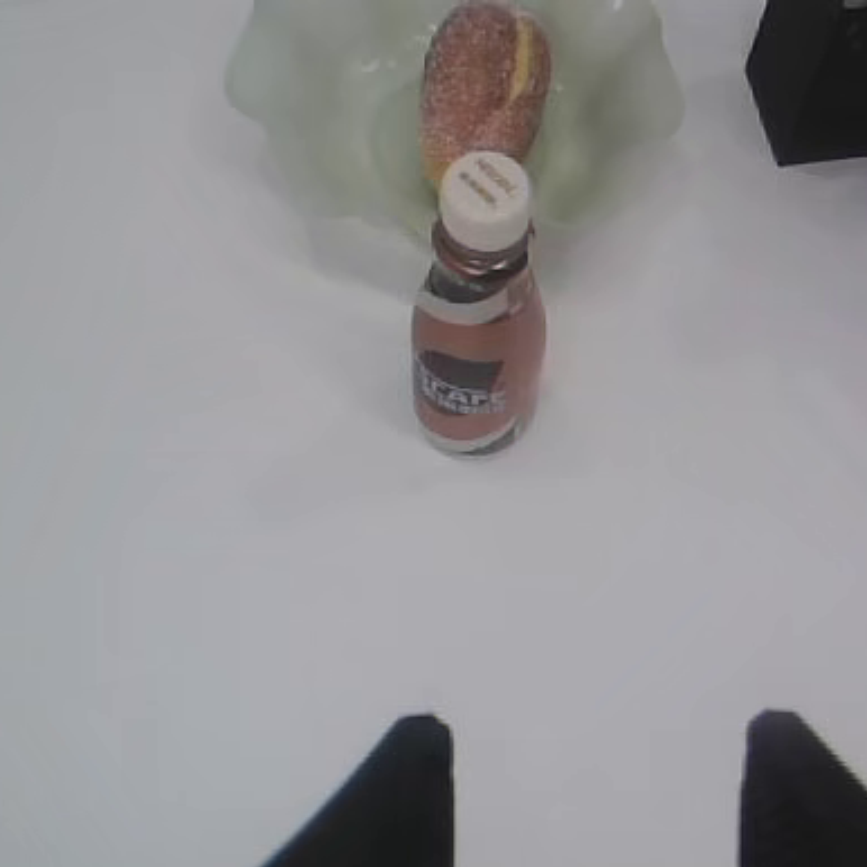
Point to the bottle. (477, 335)
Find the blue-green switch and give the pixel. This photo doesn't show any blue-green switch.
